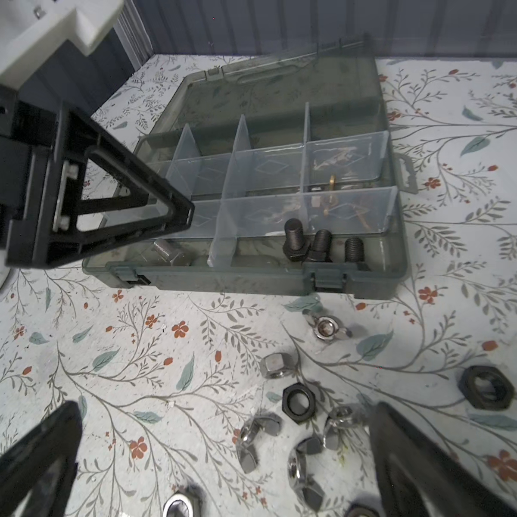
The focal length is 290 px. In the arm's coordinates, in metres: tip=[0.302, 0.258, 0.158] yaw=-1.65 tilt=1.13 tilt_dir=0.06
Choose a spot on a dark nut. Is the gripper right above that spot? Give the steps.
Dark nut: at (487, 385)
Where the gripper would land: (286, 456)
Error right in the picture ~ 0.138 m
Error up in the picture ~ 0.035 m
Picture right, in the arm's axes = (cos(yaw), sin(yaw)) = (cos(-1.65), sin(-1.65)) = (-0.079, -0.997)
Picture up, in the arm's axes = (-sin(yaw), cos(yaw)) = (0.997, -0.079)
Move = error right * picture right + error up * picture up = 0.138 * (-0.079, -0.997) + 0.035 * (0.997, -0.079) = (0.024, -0.140) m
Goal = tip + move = (0.302, 0.258) + (0.024, -0.140) = (0.326, 0.118) m
Distance to move = sqrt(0.024**2 + (-0.140)**2) = 0.142 m
Lined up (within 0.02 m)? 0.142 >= 0.02, so no
